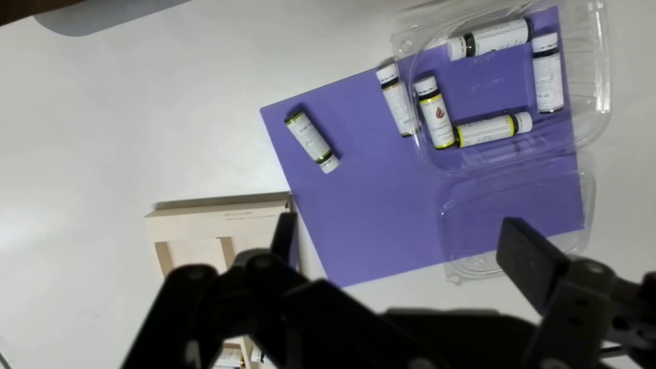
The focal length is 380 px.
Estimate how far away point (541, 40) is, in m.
0.38
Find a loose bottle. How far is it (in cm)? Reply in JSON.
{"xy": [312, 141], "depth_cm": 42.9}
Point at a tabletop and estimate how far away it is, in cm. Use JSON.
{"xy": [127, 118], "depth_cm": 45.3}
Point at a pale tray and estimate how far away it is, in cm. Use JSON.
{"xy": [205, 225], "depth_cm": 46.9}
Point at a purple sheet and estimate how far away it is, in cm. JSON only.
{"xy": [366, 205], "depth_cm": 47.6}
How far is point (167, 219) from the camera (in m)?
0.47
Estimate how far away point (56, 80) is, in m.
0.44
